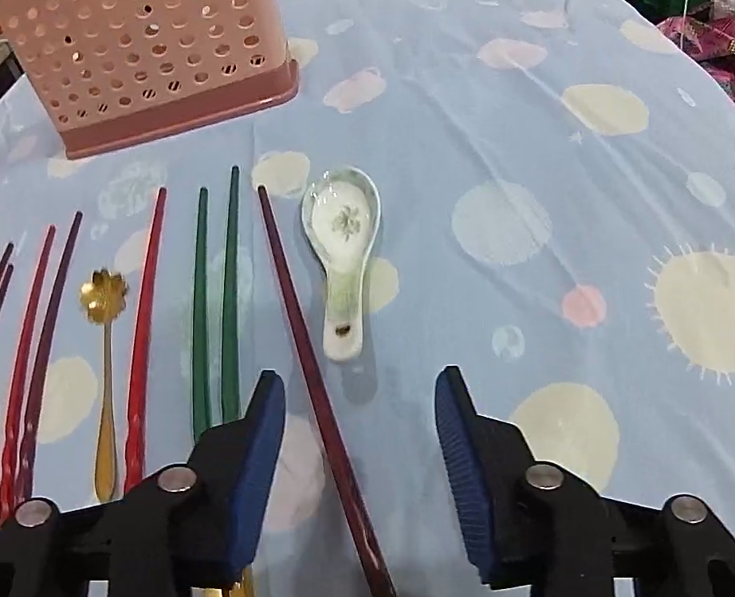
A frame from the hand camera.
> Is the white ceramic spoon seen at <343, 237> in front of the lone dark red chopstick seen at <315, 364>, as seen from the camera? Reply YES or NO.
NO.
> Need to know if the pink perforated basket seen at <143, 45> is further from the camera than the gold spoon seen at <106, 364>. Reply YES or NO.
YES.
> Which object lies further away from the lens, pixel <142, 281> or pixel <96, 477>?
That would be pixel <142, 281>.
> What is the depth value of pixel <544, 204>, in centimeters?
Maybe 21.9 centimeters.
